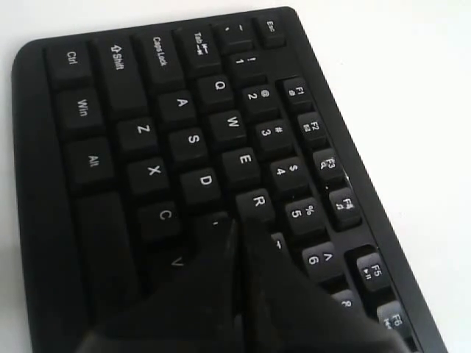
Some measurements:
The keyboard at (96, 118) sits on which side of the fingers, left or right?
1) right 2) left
2)
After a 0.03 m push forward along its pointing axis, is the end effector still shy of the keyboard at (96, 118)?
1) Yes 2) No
1)
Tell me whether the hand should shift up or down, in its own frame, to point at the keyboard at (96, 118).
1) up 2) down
1)
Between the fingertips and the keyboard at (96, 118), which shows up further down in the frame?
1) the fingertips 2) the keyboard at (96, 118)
1)
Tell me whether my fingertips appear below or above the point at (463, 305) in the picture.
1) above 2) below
1)
